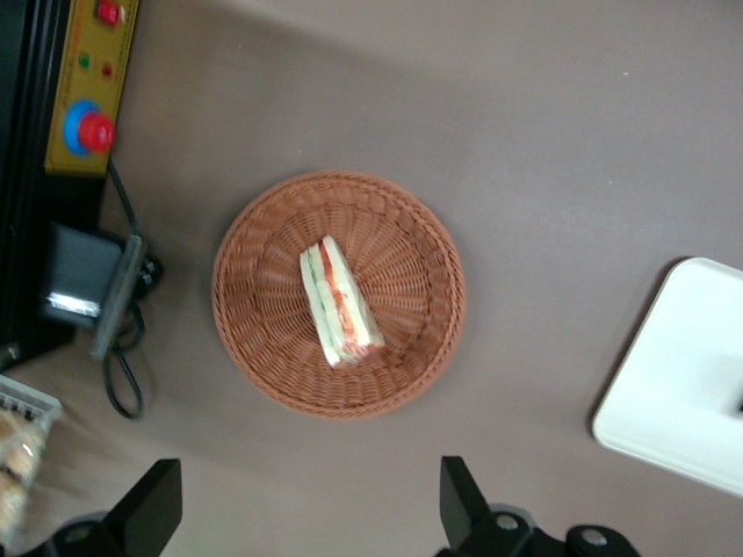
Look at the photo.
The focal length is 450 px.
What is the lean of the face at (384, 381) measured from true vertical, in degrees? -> 38
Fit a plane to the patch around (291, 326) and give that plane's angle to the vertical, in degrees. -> 87
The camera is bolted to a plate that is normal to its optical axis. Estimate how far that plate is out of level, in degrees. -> 11
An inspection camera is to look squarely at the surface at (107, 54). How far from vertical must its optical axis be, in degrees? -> 90
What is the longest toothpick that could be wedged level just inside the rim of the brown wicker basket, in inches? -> 11
